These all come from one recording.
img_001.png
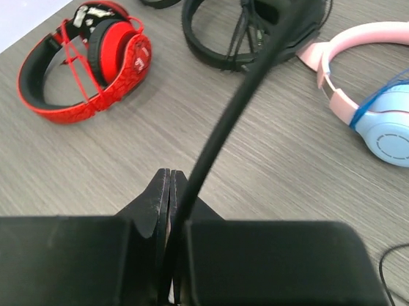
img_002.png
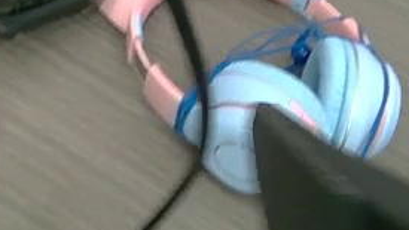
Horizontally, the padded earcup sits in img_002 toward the right.
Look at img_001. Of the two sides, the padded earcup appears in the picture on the left.
